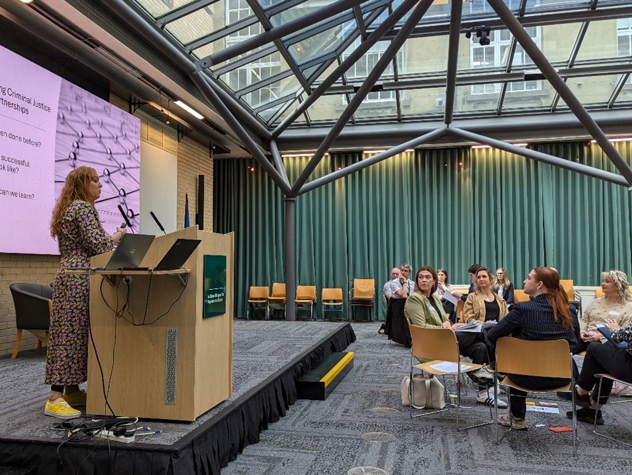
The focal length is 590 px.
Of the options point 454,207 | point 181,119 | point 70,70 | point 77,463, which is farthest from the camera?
point 454,207

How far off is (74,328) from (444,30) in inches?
315

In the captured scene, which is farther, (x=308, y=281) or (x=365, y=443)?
(x=308, y=281)

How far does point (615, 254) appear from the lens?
12613mm

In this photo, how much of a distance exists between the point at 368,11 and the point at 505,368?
6379 mm

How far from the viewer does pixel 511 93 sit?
1176 centimetres

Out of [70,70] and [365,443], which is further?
[70,70]

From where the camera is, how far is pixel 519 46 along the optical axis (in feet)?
34.0

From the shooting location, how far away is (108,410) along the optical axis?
3.44 m

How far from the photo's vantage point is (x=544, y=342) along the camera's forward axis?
160 inches

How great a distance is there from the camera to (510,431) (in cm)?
452

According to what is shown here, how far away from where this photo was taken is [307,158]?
45.5 feet

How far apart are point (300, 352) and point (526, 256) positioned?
26.0 feet

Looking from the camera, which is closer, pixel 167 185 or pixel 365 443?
pixel 365 443

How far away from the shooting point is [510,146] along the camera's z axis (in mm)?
11509

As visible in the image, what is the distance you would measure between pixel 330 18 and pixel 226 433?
6839 millimetres

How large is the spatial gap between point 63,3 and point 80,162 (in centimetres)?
229

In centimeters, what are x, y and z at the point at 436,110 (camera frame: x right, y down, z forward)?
(248, -264, 1236)

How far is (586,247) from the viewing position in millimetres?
12734

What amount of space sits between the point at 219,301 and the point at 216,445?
86 centimetres

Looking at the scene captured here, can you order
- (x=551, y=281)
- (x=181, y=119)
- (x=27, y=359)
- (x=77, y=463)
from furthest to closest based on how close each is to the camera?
(x=181, y=119) → (x=27, y=359) → (x=551, y=281) → (x=77, y=463)

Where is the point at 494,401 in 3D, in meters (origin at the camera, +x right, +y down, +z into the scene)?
(1.42, 1.31, 4.85)

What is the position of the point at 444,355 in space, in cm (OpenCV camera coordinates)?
(102, 94, 480)
